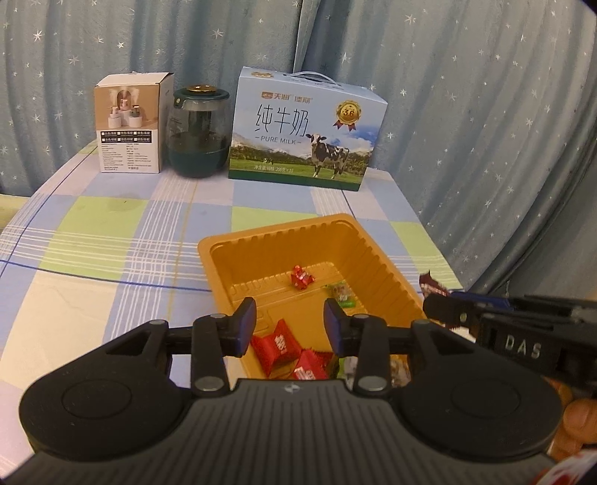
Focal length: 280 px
whats closer to the camera point (x=231, y=242) or point (x=214, y=132)
Point (x=231, y=242)

How much greater is the camera distance to point (x=491, y=221) than to point (x=138, y=342)?
831mm

distance camera point (x=456, y=133)
684mm

need distance point (x=251, y=263) to point (x=113, y=115)
378mm

Point (x=251, y=263): more than 200mm from the lens or not?
Yes

What is the distance between the camera and point (x=113, y=115)?
396mm

